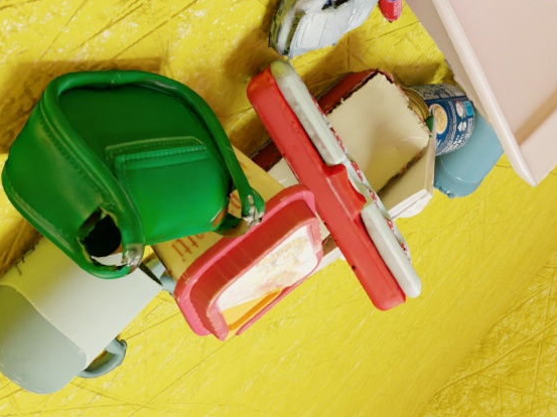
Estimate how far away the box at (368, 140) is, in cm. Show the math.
Edges: (251, 154), (434, 154)
Actual size ≈ 15.2 cm
Size in the image = 434 - 251 = 183 px
Focal length ≈ 920 px
Depth = focal length × actual size / size in the image = 920 × 15.2 / 183 = 76.4 cm
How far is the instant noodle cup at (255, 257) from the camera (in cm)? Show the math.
Edges: (307, 189), (190, 328)
Actual size ≈ 12.9 cm
Size in the image = √((307 - 190)² + (328 - 189)²) = 182 px
Depth = focal length × actual size / size in the image = 920 × 12.9 / 182 = 65.2 cm
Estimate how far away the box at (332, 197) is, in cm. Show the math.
Edges: (263, 70), (405, 300)
Actual size ≈ 20.2 cm
Size in the image = √((405 - 263)² + (300 - 70)²) = 270 px
Depth = focal length × actual size / size in the image = 920 × 20.2 / 270 = 68.8 cm
